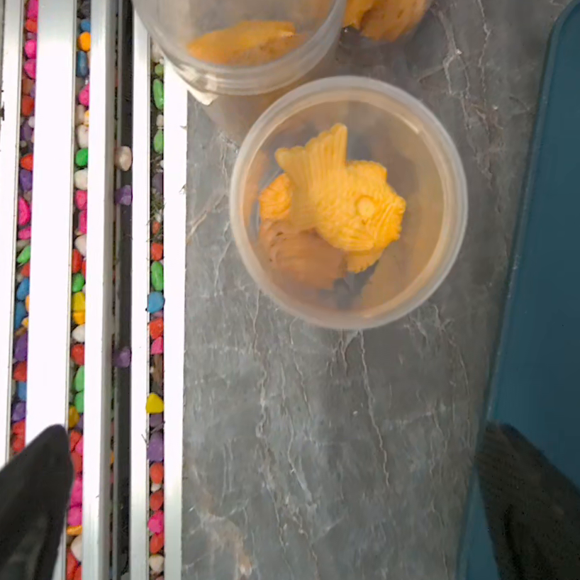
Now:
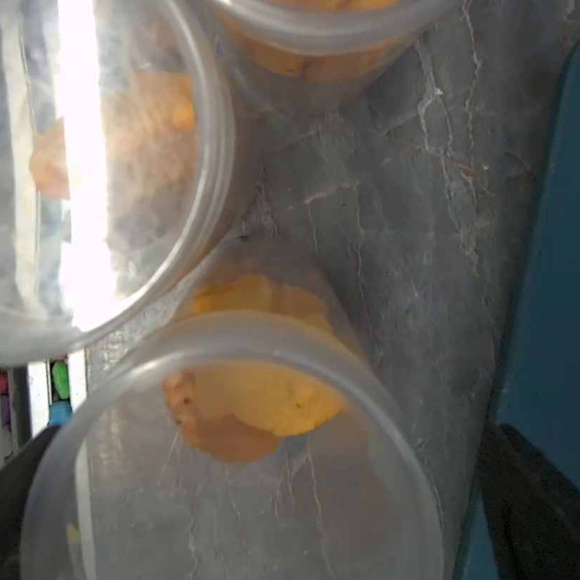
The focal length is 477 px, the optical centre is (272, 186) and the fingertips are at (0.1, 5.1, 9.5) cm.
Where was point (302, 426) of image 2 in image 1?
[364, 247]
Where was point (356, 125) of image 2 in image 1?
[396, 74]
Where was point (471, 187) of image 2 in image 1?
[484, 122]
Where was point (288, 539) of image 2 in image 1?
[340, 396]
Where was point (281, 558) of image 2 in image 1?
[334, 414]
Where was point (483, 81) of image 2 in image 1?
[492, 45]
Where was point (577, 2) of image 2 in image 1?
out of view
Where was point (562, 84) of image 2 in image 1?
[550, 44]
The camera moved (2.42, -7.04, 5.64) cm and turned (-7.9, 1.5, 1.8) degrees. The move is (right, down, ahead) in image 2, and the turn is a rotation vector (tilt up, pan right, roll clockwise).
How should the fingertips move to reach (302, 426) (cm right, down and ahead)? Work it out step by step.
In image 1: (364, 247)
Lens distortion: small
Corrected for the turn = (364, 247) rotated by (7.9, -1.5, -1.8) degrees = (351, 178)
Disparity in y = 178 - 426 = -248 px
Pixels from centre = 178 - 186 = -8 px
Depth = (focal length * move down - pixels from centre * move ahead) / disparity = (477 * (-7.04) - (-8) * 5.64) / (-248) = (-3358.08 - (-45.12)) / (-248) = -3312.96 / (-248) = 13.4 cm
Right of the camera: about 0.8 cm
Down from the camera: about 6.2 cm
Offset = (right, down, depth) - fingertips = (0.8, 6.2, 13.4) - (0.1, 5.1, 9.5) = (0.7, 1.1, 3.9) cm
If I closed now, would that point be between the fingertips? no
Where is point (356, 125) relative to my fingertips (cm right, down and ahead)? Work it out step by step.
In image 1: (396, 74)
Lens distortion: small
Corrected for the turn = (396, 74) rotated by (7.9, -1.5, -1.8) degrees = (383, -1)
Disparity in y = -1 - 125 = -126 px
Pixels from centre = -1 - 186 = -187 px
Depth = (focal length * move down - pixels from centre * move ahead) / disparity = (477 * (-7.04) - (-187) * 5.64) / (-126) = (-3358.08 - (-1054.68)) / (-126) = -2303.4 / (-126) = 18.3 cm
Right of the camera = (x - centre x) * depth / focal length = (356 - 272) * 18.3 / 477 = 3.2 cm
Down from the camera = (y - centre y) * depth / focal length = (125 - 186) * 18.3 / 477 = -2.3 cm
Offset = (right, down, depth) - fingertips = (3.2, -2.3, 18.3) - (0.1, 5.1, 9.5) = (3.1, -7.4, 8.8) cm
If I closed now, would that point be between the fingertips? no
